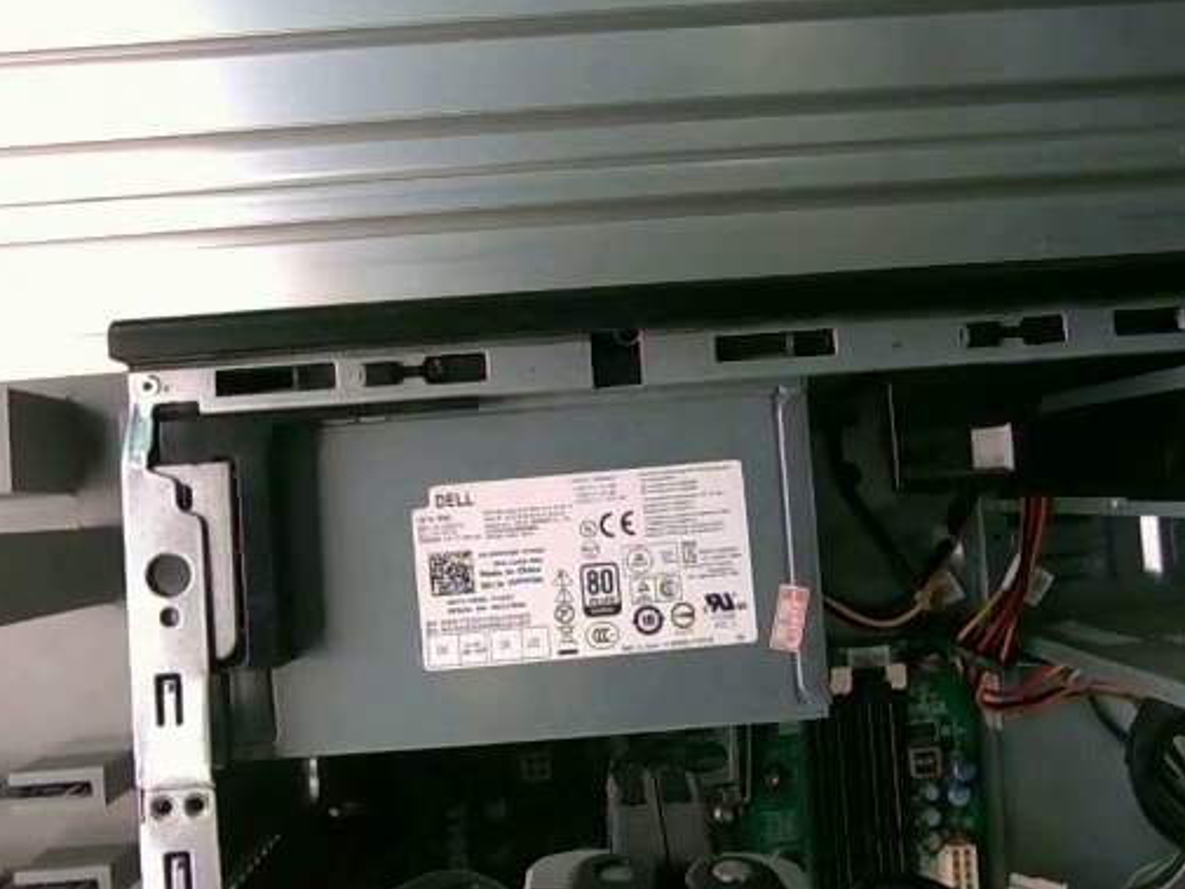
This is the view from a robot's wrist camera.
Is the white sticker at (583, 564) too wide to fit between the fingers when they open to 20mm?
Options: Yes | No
Yes

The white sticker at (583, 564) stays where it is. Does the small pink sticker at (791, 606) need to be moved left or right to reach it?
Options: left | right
left

